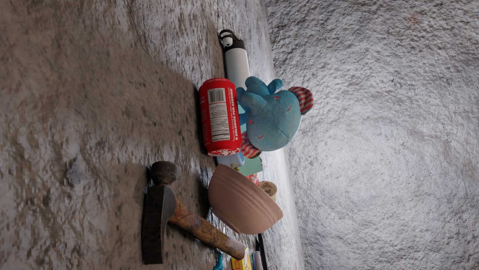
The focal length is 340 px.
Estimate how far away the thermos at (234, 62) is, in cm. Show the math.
Opposite edges: (229, 29), (241, 87)
Actual size across the line of sight ~ 16.5 cm
Size in pixels = sqrt((241 - 229)**2 + (87 - 29)**2) = 59 px
Depth = focal length * actual size / size in pixels = 340 * 16.5 / 59 = 95.1 cm
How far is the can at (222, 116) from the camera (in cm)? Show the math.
Opposite edges: (216, 78), (223, 155)
Actual size across the line of sight ~ 15.3 cm
Size in pixels = sqrt((223 - 216)**2 + (155 - 78)**2) = 77 px
Depth = focal length * actual size / size in pixels = 340 * 15.3 / 77 = 67.6 cm
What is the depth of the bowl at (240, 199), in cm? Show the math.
Opposite edges: (215, 167), (279, 219)
Actual size across the line of sight ~ 15.0 cm
Size in pixels = sqrt((279 - 215)**2 + (219 - 167)**2) = 82 px
Depth = focal length * actual size / size in pixels = 340 * 15.0 / 82 = 62.2 cm
